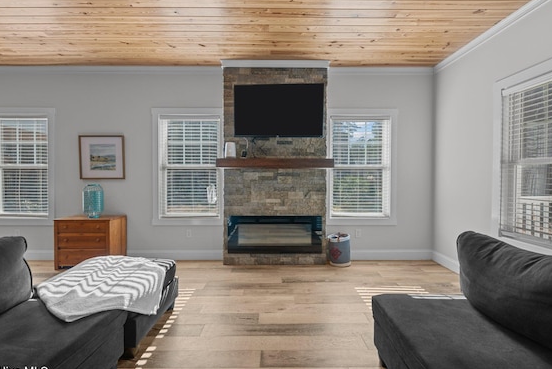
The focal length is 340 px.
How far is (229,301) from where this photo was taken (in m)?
3.31

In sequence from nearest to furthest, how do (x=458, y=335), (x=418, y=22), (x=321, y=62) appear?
(x=458, y=335) < (x=418, y=22) < (x=321, y=62)

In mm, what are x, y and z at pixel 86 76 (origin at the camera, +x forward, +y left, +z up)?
(4740, 2641, 1508)

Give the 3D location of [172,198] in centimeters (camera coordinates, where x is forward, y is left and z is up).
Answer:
(489, 148, -20)

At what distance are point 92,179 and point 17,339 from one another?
3565 millimetres

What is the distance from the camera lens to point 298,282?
12.7ft

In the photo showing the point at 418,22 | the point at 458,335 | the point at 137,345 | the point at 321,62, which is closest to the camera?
the point at 458,335

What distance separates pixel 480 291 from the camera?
74.0 inches

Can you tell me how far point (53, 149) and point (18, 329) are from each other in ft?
12.4

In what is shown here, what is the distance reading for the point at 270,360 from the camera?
7.41 feet

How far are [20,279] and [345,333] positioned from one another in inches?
87.7

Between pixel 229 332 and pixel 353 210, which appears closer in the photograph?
pixel 229 332

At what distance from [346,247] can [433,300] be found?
2464 millimetres

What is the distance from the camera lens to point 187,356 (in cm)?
232

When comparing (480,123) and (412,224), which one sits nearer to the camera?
(480,123)

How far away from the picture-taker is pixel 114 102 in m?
4.76

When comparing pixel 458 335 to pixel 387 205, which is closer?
pixel 458 335

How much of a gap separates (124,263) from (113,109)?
2.74m

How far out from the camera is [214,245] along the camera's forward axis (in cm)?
487

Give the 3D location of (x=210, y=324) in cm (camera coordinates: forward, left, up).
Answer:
(281, 53, -114)

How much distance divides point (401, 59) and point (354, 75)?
66 cm

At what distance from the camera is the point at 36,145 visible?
4.81 m

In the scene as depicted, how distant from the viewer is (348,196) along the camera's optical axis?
194 inches
